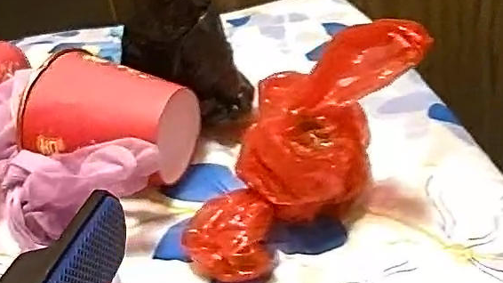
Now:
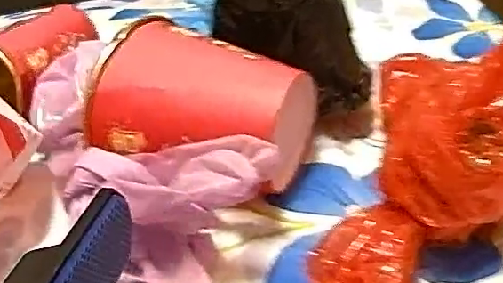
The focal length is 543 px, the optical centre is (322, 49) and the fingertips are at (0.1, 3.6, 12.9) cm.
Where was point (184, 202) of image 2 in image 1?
[84, 186]
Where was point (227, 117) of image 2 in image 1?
[120, 123]
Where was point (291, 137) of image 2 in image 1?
[176, 140]
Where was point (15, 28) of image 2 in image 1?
out of view
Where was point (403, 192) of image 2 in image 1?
[253, 177]
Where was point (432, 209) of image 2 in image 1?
[275, 190]
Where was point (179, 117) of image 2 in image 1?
[86, 125]
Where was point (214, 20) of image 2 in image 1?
[122, 49]
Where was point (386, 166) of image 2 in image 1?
[241, 158]
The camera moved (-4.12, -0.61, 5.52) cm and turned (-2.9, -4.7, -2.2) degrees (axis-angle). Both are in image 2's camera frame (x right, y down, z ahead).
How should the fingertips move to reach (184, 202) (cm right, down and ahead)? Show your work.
In image 1: (84, 186)
Lens distortion: too large to triangulate
Depth ≈ 16.8 cm
Right of the camera ≈ -4.5 cm
Down from the camera ≈ 5.0 cm
From the fingertips = (right, down, depth) − fingertips = (-4.5, 5.0, 16.8) − (0.1, 3.6, 12.9) = (-4.6, 1.4, 3.9) cm
Between the fingers? no
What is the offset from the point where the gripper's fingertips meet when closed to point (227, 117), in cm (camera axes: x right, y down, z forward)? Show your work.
In image 1: (120, 123)
Lens distortion: too large to triangulate
Depth ≈ 20.1 cm
Right of the camera = (x − centre x) × depth ÷ focal length = (227 − 322) × 20.1 ÷ 543 = -3.5 cm
Down from the camera = (y − centre y) × depth ÷ focal length = (117 − 49) × 20.1 ÷ 543 = 2.5 cm
From the fingertips = (right, down, depth) − fingertips = (-3.5, 2.5, 20.1) − (0.1, 3.6, 12.9) = (-3.6, -1.1, 7.2) cm
Between the fingers? no
